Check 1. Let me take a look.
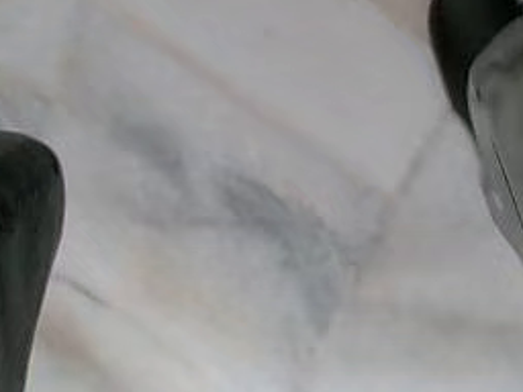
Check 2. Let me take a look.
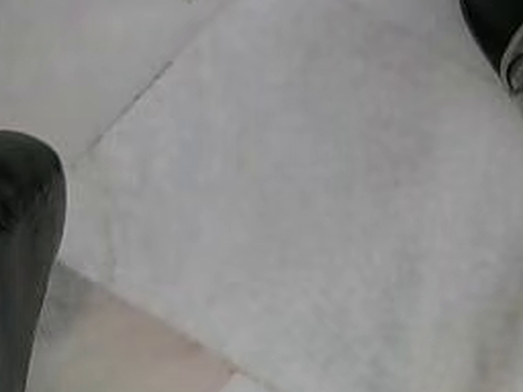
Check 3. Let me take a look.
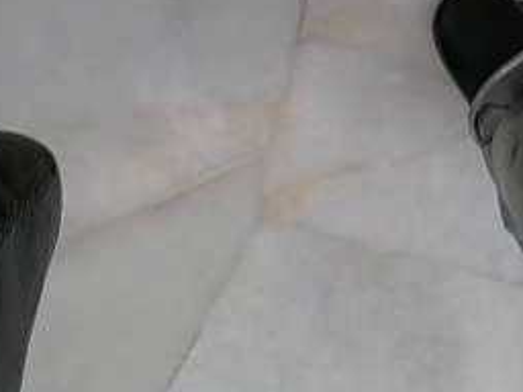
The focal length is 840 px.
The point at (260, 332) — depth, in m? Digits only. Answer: 0.692
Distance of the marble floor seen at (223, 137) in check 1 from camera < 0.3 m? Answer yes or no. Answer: no
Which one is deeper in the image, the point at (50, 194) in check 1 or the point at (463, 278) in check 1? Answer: point at (463, 278) in check 1
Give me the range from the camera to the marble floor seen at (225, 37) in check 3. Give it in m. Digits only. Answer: 0.638
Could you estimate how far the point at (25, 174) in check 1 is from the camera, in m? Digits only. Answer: 0.088
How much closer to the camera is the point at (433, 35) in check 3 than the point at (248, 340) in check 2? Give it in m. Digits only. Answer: 0.095
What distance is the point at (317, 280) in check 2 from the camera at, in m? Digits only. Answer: 0.677
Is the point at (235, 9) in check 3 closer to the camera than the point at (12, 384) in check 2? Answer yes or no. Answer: no
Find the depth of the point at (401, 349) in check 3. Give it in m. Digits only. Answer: 0.677
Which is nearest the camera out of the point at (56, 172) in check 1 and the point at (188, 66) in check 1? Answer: point at (56, 172) in check 1
